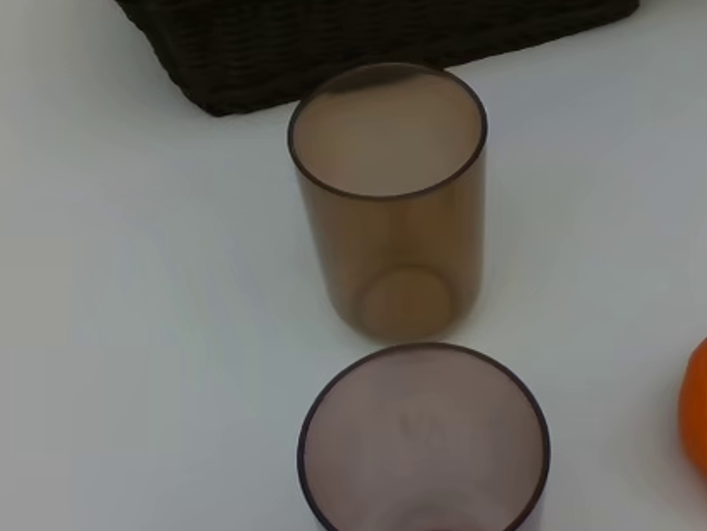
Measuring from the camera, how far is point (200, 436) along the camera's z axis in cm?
39.9

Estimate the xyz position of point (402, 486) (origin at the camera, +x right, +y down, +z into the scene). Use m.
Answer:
(0.017, 0.075, 0.345)

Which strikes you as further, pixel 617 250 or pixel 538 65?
pixel 538 65

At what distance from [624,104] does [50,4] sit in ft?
1.02

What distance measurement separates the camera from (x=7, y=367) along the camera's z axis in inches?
16.77

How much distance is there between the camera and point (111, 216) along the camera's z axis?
477 mm

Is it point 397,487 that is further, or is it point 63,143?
point 63,143

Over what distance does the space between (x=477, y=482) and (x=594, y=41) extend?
0.927 feet

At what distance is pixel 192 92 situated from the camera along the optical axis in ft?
1.63

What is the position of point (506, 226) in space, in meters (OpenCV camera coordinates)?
(0.068, -0.017, 0.458)

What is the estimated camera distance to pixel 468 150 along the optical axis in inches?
14.54

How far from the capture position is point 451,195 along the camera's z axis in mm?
346

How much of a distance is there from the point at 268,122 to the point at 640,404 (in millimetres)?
229

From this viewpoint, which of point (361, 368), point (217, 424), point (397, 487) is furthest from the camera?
point (217, 424)

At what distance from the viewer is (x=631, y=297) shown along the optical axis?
42.5 centimetres

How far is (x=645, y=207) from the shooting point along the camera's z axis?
18.01 inches

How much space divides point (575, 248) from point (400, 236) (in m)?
0.12

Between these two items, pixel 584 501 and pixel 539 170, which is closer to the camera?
pixel 584 501

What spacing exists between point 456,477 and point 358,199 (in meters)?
0.10

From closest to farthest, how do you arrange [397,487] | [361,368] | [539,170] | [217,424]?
[361,368] → [397,487] → [217,424] → [539,170]

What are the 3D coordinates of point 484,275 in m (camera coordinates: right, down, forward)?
(0.056, 0.004, 0.439)

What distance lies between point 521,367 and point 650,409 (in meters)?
0.05

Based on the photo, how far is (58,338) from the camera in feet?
1.42
